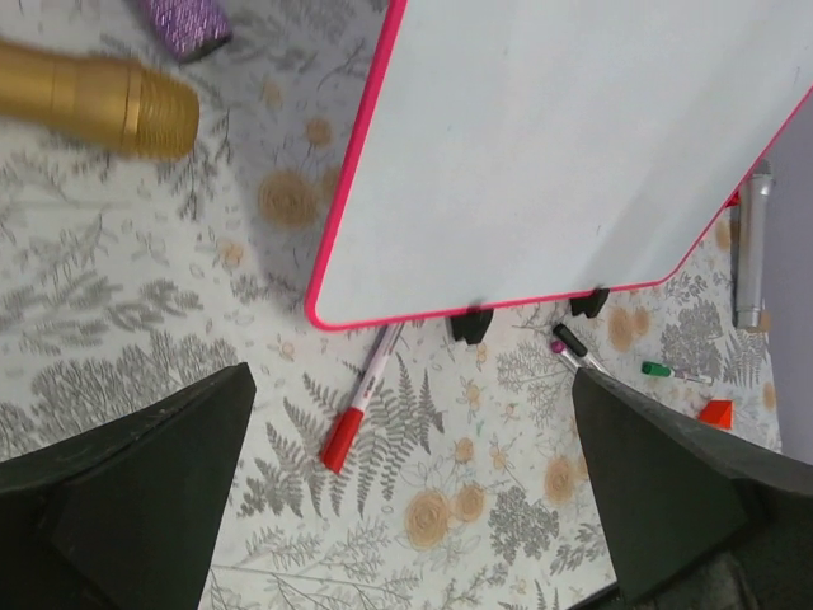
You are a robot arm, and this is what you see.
**Would the gold cylinder at 42,95 survive a crop that discards the left half of the image?
(A) no
(B) yes**
(A)

**Is the gold cylinder at 42,95's center x pixel coordinate less than the red-capped marker at 357,404's?
(A) yes
(B) no**
(A)

